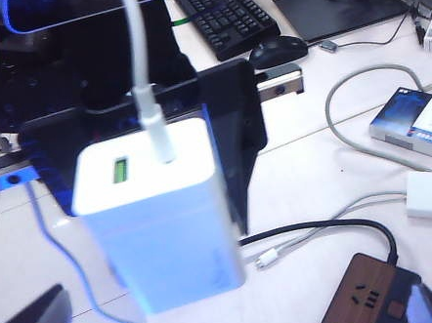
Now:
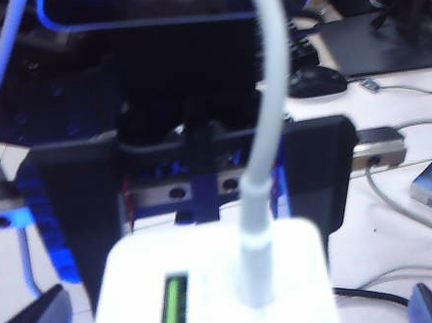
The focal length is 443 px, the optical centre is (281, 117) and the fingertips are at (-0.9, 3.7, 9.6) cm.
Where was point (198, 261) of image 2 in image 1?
[132, 149]
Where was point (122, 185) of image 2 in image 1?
[95, 138]
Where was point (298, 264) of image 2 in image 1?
[194, 145]
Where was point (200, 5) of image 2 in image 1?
[114, 0]
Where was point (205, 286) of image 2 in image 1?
[137, 160]
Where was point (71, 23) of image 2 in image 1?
[31, 29]
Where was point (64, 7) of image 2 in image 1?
[22, 19]
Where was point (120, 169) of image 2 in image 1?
[91, 127]
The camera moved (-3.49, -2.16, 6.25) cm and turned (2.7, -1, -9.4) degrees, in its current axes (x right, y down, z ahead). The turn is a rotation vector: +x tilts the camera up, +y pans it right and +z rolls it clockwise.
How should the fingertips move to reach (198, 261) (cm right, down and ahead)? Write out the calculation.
Match in image 1: (132, 149)
Lens distortion: small
Corrected for the turn = (132, 149) rotated by (-2.7, 1, 9.4) degrees = (135, 146)
Disparity in y = 146 - 261 = -115 px
Pixels from centre = 146 - 117 = 29 px
Depth = (focal length * move down - pixels from centre * move ahead) / disparity = (443 * (-2.16) - 29 * 6.25) / (-115) = (-956.88 - 181.25) / (-115) = -1138.13 / (-115) = 9.9 cm
Right of the camera = (x - centre x) * depth / focal length = (198 - 281) * 9.9 / 443 = -1.9 cm
Down from the camera = (y - centre y) * depth / focal length = (261 - 117) * 9.9 / 443 = 3.2 cm
Offset = (right, down, depth) - fingertips = (-1.9, 3.2, 9.9) - (-0.9, 3.7, 9.6) = (-1.0, -0.5, 0.3) cm
Is that point where the fingertips would close? maybe
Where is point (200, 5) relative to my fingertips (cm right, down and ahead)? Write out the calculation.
Match in image 1: (114, 0)
Lens distortion: small
Corrected for the turn = (114, 0) rotated by (-2.7, 1, 9.4) degrees = (144, -2)
Disparity in x = 144 - 200 = -56 px
Pixels from centre = 144 - 281 = -137 px
Depth = (focal length * move right - pixels from centre * move ahead) / disparity = (443 * (-3.49) - (-137) * 6.25) / (-56) = (-1546.07 - (-856.25)) / (-56) = -689.82 / (-56) = 12.3 cm
Right of the camera = (x - centre x) * depth / focal length = (200 - 281) * 12.3 / 443 = -2.2 cm
Down from the camera = (y - centre y) * depth / focal length = (5 - 117) * 12.3 / 443 = -3.1 cm
Offset = (right, down, depth) - fingertips = (-2.2, -3.1, 12.3) - (-0.9, 3.7, 9.6) = (-1.3, -6.8, 2.7) cm
Is that point where the fingertips would close? no
